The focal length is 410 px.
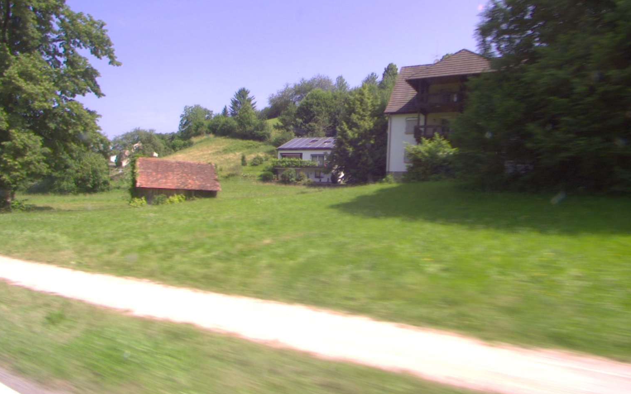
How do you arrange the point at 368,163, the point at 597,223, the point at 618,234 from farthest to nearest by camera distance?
the point at 368,163, the point at 597,223, the point at 618,234

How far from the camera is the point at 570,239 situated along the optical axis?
9778mm

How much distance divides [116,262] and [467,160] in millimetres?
16706

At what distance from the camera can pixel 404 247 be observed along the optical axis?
9.81m

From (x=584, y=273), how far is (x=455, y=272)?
229 centimetres

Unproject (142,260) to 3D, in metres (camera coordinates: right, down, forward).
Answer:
(-3.98, 1.41, 9.61)

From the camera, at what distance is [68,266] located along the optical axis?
382 inches

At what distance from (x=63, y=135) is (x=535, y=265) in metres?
38.2

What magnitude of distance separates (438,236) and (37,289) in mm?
9112

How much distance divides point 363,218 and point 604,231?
28.9 ft

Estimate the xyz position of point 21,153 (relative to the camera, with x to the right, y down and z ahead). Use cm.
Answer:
(-1909, -272, 2745)

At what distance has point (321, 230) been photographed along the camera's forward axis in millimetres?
12857

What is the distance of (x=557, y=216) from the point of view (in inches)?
500

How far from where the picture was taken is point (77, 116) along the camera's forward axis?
34914 millimetres

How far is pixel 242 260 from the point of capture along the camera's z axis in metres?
9.49

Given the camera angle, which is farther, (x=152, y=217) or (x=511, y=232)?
(x=152, y=217)

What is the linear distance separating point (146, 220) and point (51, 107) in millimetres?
16383

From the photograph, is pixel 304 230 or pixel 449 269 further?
pixel 304 230

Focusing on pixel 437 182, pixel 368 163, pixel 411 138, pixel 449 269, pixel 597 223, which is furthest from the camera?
pixel 368 163

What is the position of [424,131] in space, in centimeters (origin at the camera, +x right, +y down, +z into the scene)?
(1080, -620, 3955)

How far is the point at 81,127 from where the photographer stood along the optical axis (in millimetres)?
32588

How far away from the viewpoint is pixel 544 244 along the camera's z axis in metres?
9.14

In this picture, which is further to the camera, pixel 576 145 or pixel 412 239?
pixel 576 145
